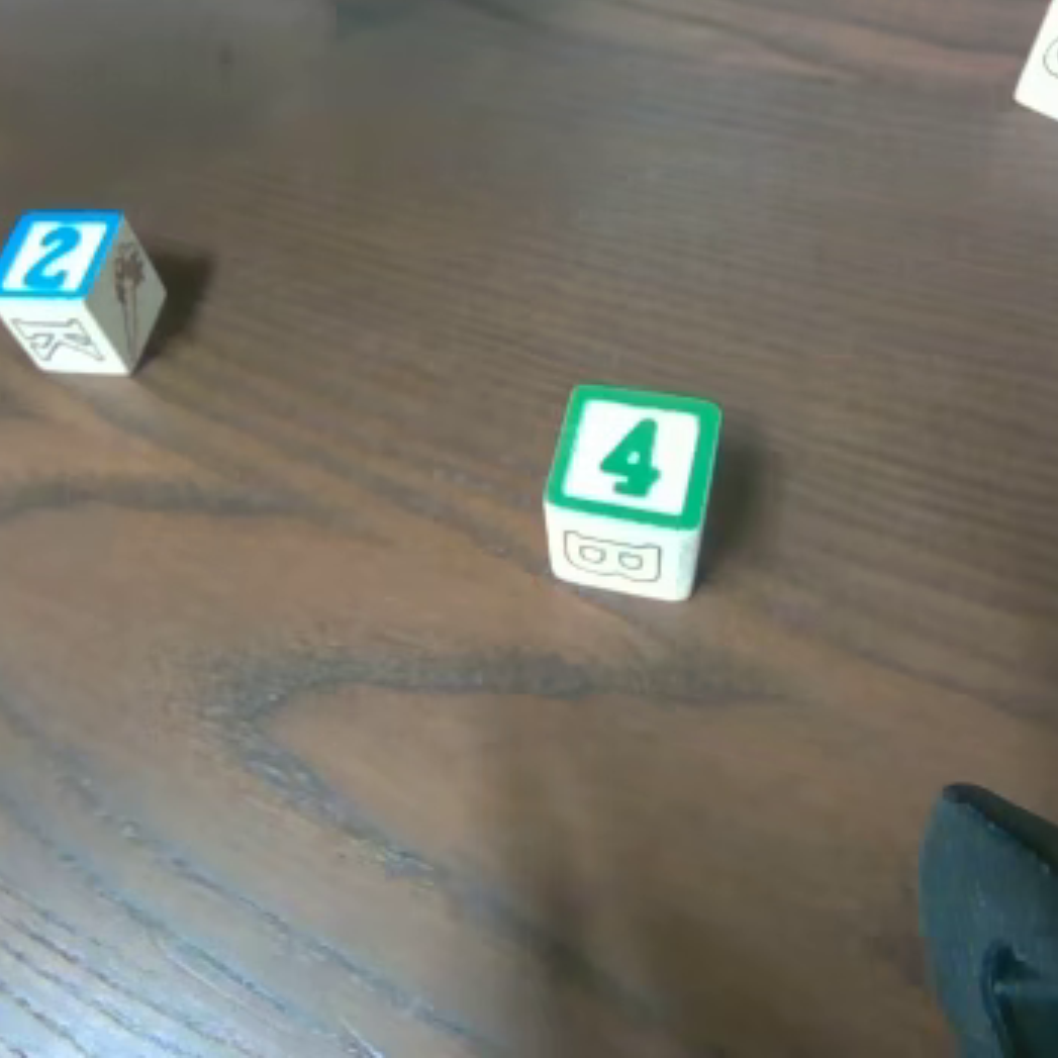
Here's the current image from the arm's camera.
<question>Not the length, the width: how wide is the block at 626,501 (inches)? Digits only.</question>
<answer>1.1</answer>
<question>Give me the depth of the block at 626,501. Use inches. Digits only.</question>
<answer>7.2</answer>
